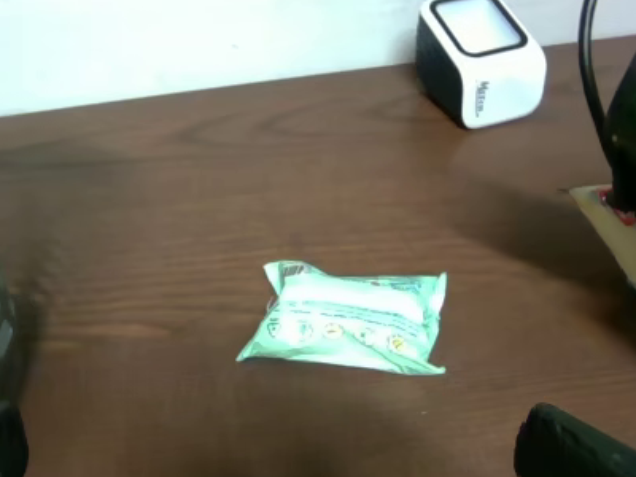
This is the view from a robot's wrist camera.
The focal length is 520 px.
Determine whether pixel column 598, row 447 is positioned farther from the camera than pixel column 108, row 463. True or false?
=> False.
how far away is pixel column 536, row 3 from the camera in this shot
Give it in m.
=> 0.604
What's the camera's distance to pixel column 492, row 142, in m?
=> 0.495
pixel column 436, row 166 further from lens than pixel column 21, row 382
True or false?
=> True.
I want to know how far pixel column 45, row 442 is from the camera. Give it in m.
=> 0.282
